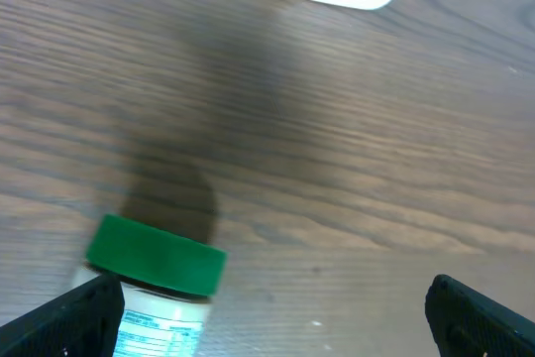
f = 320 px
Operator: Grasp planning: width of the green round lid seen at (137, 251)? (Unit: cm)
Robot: ~2.3 centimetres
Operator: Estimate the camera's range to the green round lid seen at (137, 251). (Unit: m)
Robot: ~0.137 metres
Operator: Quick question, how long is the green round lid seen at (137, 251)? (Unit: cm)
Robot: ~5.8 centimetres
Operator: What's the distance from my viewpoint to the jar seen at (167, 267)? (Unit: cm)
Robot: ~14.0 centimetres
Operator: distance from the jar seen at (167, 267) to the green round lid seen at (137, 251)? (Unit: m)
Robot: ~0.015 metres
